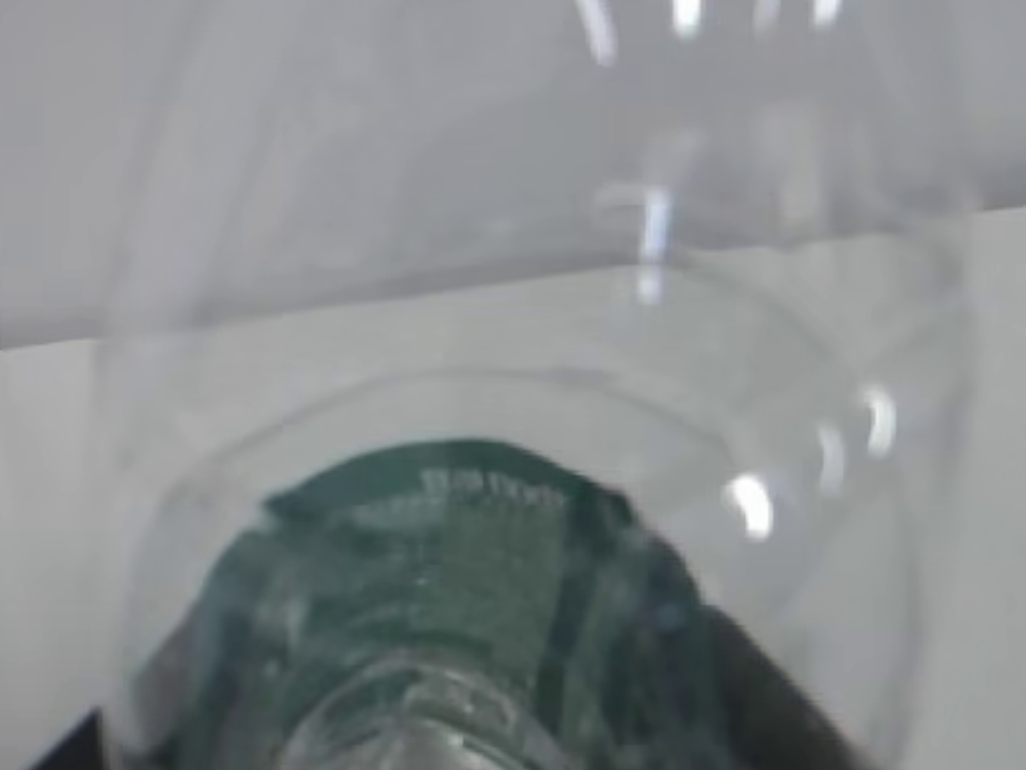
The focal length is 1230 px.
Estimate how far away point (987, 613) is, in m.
0.239
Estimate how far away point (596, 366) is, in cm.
30.7
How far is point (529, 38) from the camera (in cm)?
33.1
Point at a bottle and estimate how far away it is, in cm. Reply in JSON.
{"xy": [534, 371], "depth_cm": 30.1}
